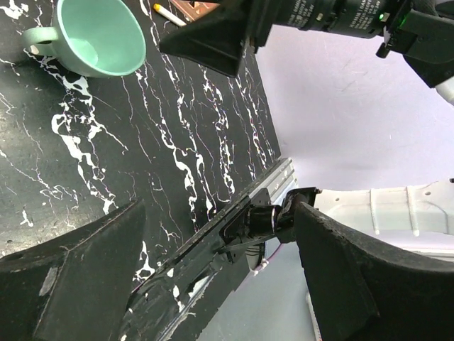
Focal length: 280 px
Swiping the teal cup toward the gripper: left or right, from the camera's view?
right
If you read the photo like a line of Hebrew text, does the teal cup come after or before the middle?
after
